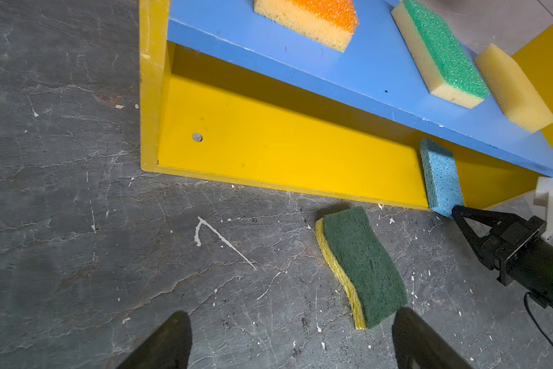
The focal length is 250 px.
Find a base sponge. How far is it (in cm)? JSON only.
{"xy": [523, 106], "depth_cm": 29.9}
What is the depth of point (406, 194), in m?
0.375
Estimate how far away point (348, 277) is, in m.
0.256
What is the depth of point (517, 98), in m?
0.304
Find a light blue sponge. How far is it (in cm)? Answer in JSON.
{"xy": [438, 159], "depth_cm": 42.7}
